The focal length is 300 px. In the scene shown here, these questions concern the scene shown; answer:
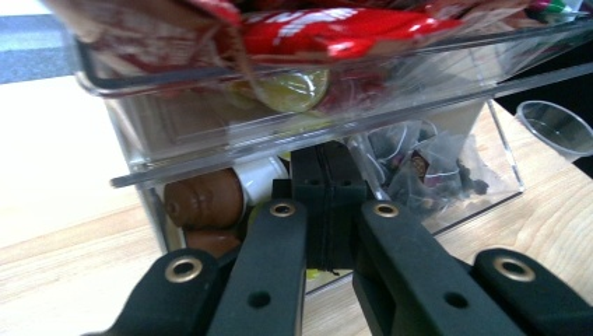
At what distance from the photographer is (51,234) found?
0.775 feet

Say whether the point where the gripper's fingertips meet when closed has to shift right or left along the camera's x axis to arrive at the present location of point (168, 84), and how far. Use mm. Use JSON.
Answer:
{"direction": "left", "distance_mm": 37}

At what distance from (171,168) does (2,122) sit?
27.3 centimetres

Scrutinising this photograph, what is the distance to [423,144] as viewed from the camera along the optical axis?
0.816 feet

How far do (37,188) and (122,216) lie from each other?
0.08m

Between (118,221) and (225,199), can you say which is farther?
(118,221)

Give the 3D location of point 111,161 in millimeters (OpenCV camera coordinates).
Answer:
(-175, -6, 284)

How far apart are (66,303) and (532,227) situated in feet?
1.39

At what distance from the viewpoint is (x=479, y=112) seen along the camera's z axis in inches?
9.99

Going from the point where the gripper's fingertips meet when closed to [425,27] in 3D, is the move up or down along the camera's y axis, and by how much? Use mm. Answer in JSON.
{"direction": "up", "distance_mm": 25}

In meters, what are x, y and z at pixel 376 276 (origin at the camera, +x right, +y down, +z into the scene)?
(0.019, 0.026, 0.072)

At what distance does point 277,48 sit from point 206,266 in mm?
44

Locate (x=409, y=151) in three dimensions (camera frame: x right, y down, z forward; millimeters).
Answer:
(92, -13, 248)

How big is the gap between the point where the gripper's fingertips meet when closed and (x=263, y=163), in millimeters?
88

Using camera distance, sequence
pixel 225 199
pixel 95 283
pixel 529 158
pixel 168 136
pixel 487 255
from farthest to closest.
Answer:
1. pixel 529 158
2. pixel 95 283
3. pixel 225 199
4. pixel 168 136
5. pixel 487 255

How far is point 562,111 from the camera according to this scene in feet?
0.93

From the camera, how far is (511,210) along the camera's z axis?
0.33m

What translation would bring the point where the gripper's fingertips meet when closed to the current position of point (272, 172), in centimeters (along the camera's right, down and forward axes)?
(-2.6, 0.1, 8.3)

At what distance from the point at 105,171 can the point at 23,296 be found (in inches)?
4.32

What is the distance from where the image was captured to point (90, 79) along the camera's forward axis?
0.193ft

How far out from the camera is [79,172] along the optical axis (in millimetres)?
271

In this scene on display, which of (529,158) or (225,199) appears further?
(529,158)

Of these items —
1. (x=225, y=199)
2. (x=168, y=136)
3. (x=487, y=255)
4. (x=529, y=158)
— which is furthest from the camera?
(x=529, y=158)

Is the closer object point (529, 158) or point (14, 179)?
point (14, 179)

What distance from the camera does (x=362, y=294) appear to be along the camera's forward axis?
76 millimetres

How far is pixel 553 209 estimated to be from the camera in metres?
0.34
